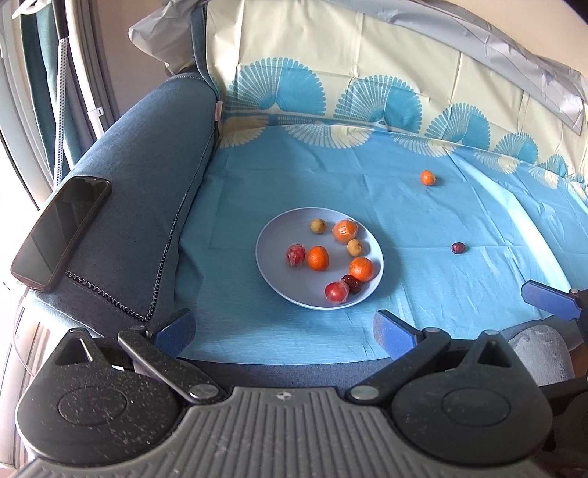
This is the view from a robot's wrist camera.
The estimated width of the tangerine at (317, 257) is 3 cm.
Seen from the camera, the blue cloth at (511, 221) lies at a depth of 52 cm.
